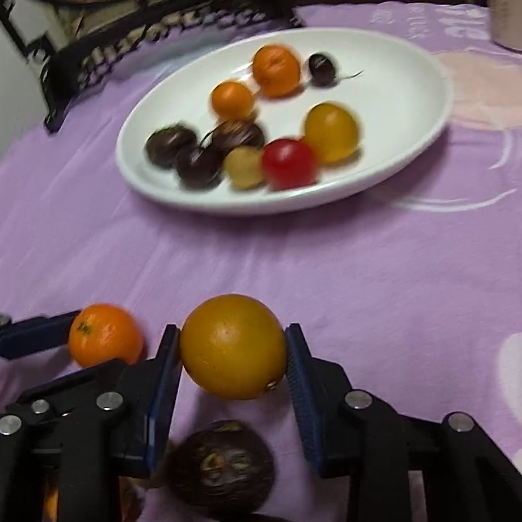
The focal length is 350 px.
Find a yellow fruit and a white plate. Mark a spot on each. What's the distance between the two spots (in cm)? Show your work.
Yellow fruit: pixel (232, 340), depth ≈ 10.4 cm
White plate: pixel (402, 97), depth ≈ 22.9 cm
Difference across the image ≈ 19.3 cm
Depth difference = 22.9 - 10.4 = 12.5 cm
Straight-line distance = √(difference across the image² + depth difference²) = √(19.3² + 12.5²) = 23.0 cm
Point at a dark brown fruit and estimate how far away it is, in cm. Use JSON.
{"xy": [222, 471], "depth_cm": 10.5}
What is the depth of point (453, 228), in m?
0.159
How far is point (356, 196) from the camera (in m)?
0.193
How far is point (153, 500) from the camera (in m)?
0.120
